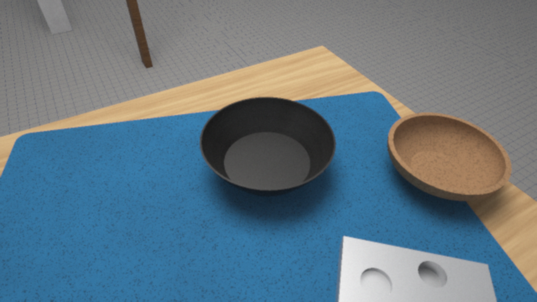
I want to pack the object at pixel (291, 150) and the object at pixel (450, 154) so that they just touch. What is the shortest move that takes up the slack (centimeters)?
5 cm

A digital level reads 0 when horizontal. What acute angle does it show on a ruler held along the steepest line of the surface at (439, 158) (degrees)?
0°

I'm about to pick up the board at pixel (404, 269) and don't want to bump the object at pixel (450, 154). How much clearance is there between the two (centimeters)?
5 cm

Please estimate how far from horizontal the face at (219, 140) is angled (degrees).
58°

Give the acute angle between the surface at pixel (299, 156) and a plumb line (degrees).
90°

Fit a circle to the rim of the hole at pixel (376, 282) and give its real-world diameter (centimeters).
2 cm

